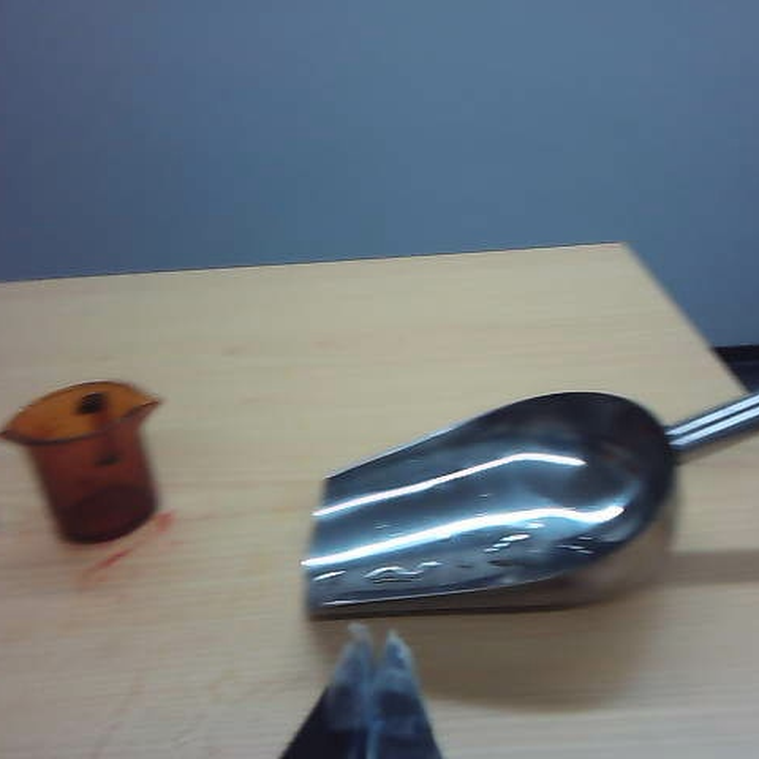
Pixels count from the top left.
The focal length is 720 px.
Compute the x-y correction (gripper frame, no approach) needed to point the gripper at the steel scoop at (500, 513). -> right by 0.030 m; down by 0.146 m
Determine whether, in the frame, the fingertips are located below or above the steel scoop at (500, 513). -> below
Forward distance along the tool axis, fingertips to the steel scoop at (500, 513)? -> 0.189 m
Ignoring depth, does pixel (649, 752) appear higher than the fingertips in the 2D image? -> no
